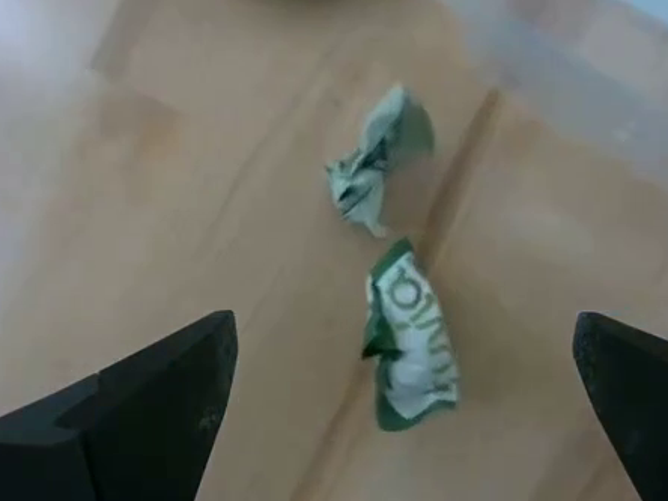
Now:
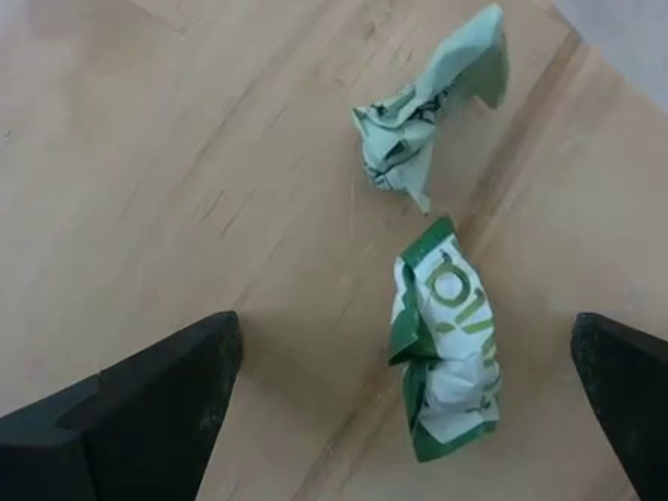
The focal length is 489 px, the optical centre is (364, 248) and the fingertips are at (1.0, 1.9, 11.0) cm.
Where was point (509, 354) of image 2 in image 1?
[470, 344]
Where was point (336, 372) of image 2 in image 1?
[328, 369]
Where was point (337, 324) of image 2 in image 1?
[327, 330]
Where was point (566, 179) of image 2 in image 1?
[499, 203]
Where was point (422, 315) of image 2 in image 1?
[385, 317]
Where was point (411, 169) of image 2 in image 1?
[366, 206]
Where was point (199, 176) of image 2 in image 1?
[219, 228]
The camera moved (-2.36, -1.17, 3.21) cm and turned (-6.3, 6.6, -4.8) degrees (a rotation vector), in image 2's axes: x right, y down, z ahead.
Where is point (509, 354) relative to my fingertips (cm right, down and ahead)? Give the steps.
In image 1: (470, 344)
Lens distortion: small
Without the rotation = (470, 344) rotated by (6.3, -6.6, 4.8) degrees = (405, 294)
Parallax in x = 405 - 509 = -104 px
Pixels from centre = 405 - 364 = 41 px
Depth = (focal length × move right - pixels from centre × move ahead) / parallax = (489 × (-2.36) - 41 × 3.21) / (-104) = (-1154.04 - 131.61) / (-104) = -1285.65 / (-104) = 12.4 cm
Right of the camera = (x - centre x) × depth / focal length = (509 - 364) × 12.4 / 489 = 3.7 cm
Down from the camera = (y - centre y) × depth / focal length = (354 - 248) × 12.4 / 489 = 2.7 cm
Offset = (right, down, depth) - fingertips = (3.7, 2.7, 12.4) - (1.0, 1.9, 11.0) = (2.7, 0.8, 1.4) cm
Would the fingertips close on that exact spot? maybe
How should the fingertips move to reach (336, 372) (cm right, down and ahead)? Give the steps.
In image 1: (328, 369)
Lens distortion: small
Without the rotation = (328, 369) rotated by (6.3, -6.6, 4.8) degrees = (264, 309)
Parallax in x = 264 - 336 = -72 px
Pixels from centre = 264 - 364 = -100 px
Depth = (focal length × move right - pixels from centre × move ahead) / parallax = (489 × (-2.36) - (-100) × 3.21) / (-72) = (-1154.04 - (-321)) / (-72) = -833.04 / (-72) = 11.6 cm
Right of the camera = (x - centre x) × depth / focal length = (336 - 364) × 11.6 / 489 = -0.7 cm
Down from the camera = (y - centre y) × depth / focal length = (372 - 248) × 11.6 / 489 = 2.9 cm
Offset = (right, down, depth) - fingertips = (-0.7, 2.9, 11.6) - (1.0, 1.9, 11.0) = (-1.7, 1.0, 0.6) cm
Would the fingertips close on that exact spot? maybe
